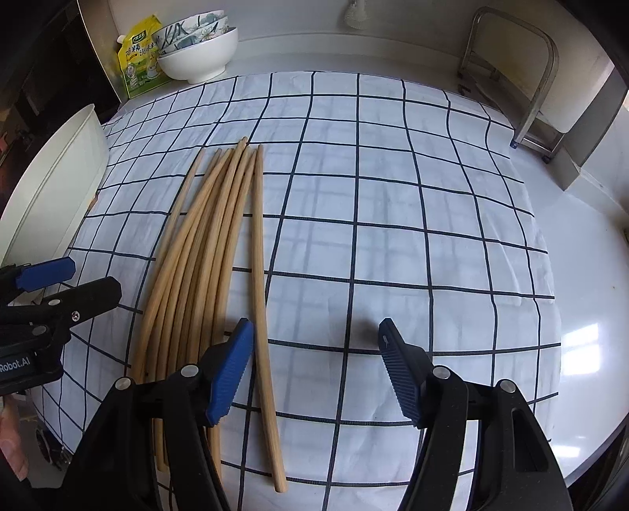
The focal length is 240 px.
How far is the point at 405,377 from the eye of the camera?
7.8 cm

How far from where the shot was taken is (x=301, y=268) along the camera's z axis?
0.453 ft

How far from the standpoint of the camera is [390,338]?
0.327 feet

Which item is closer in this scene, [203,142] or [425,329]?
[425,329]

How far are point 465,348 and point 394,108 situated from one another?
21.9 cm

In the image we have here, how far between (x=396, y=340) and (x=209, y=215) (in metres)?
0.138

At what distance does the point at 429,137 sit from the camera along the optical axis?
0.599 ft

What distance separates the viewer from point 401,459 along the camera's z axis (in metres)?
0.092

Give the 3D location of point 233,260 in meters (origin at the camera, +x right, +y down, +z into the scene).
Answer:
(-0.049, -0.004, 0.139)

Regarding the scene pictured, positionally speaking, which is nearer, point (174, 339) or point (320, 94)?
point (174, 339)

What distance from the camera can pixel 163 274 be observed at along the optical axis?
127 millimetres

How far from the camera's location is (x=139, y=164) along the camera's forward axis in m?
0.188

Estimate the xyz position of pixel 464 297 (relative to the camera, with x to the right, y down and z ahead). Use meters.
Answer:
(0.090, 0.018, 0.125)

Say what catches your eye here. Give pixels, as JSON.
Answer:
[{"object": "metal-framed rack", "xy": [523, 74]}, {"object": "white counter", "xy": [581, 314]}]

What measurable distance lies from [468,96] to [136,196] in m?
0.433

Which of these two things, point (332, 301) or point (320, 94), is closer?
point (332, 301)

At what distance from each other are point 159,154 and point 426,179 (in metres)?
0.251

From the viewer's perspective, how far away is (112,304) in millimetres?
98
